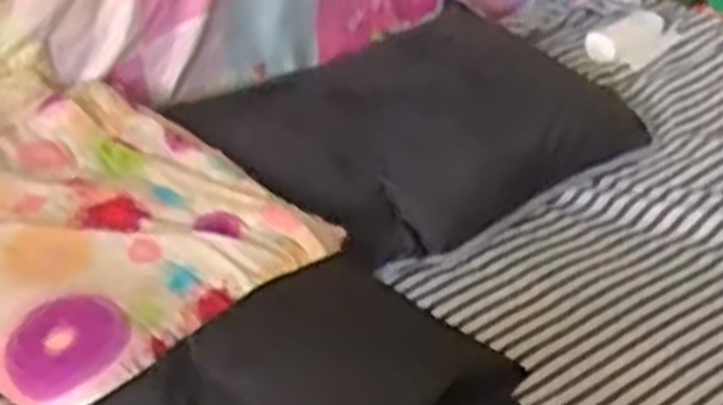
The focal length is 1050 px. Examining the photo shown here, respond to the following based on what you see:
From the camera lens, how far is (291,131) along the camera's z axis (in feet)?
4.201

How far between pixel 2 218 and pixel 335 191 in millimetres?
423

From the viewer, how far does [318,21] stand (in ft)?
4.930

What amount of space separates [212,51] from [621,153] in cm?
55.9

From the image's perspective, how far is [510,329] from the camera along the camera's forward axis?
45.55 inches

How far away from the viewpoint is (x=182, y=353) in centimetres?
69.3

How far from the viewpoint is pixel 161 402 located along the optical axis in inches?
25.96

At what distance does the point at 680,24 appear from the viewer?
1709 mm

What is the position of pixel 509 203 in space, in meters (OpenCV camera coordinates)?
(0.184, 0.001, 1.322)

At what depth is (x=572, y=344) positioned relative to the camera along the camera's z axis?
1156 mm

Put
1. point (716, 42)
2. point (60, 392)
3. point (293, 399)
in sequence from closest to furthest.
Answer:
1. point (293, 399)
2. point (60, 392)
3. point (716, 42)

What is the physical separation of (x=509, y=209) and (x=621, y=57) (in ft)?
1.409

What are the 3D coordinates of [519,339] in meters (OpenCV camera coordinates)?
(0.169, 0.147, 1.138)

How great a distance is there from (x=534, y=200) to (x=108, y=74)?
55.6 centimetres

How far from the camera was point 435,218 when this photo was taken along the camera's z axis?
1.308 m

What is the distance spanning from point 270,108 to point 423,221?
0.767 ft

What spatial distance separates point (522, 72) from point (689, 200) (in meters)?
0.263

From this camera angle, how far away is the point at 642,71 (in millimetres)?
1589

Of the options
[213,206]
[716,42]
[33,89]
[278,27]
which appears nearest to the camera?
[213,206]

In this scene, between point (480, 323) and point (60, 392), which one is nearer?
point (60, 392)

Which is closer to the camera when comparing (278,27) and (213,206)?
(213,206)

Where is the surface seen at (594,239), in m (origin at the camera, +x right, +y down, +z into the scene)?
(0.283, 0.045, 1.296)

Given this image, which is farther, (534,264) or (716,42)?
(716,42)
